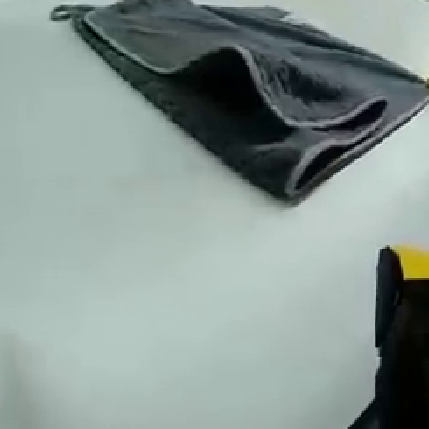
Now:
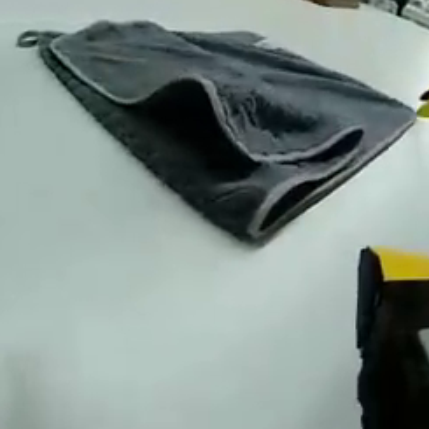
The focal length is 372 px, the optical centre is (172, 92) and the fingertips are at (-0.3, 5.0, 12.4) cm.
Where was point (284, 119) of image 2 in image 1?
[313, 88]
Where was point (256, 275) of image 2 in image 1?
[291, 234]
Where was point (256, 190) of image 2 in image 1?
[291, 151]
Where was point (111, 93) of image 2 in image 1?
[149, 63]
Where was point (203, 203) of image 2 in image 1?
[242, 165]
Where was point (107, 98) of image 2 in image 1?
[145, 68]
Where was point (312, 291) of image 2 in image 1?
[343, 253]
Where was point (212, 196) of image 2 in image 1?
[250, 157]
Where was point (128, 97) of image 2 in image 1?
[166, 66]
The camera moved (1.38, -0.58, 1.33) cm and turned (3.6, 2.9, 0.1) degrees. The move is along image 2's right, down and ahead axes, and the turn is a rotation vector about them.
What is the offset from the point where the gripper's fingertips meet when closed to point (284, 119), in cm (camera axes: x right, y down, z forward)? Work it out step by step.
Same point in image 1: (313, 88)
Lens distortion: small
With the camera's turn undone = (313, 88) rotated by (-3.6, -2.9, -0.1) degrees = (292, 111)
Disparity in x = 292 - 284 = 8 px, too small to triangulate
Depth by eye ~ 31.6 cm
Right of the camera ~ 9.9 cm
Down from the camera ~ 2.4 cm
From the fingertips = (right, down, depth) - fingertips = (9.9, 2.4, 31.6) - (-0.3, 5.0, 12.4) = (10.2, -2.6, 19.2) cm
Is that point where the fingertips would close? no
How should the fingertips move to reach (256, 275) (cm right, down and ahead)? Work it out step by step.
Same point in image 1: (291, 234)
Lens distortion: too large to triangulate
Depth by eye ~ 18.1 cm
Right of the camera ~ 4.6 cm
Down from the camera ~ 10.0 cm
From the fingertips = (right, down, depth) - fingertips = (4.6, 10.0, 18.1) - (-0.3, 5.0, 12.4) = (4.9, 5.0, 5.7) cm
Is that point where the fingertips would close? no
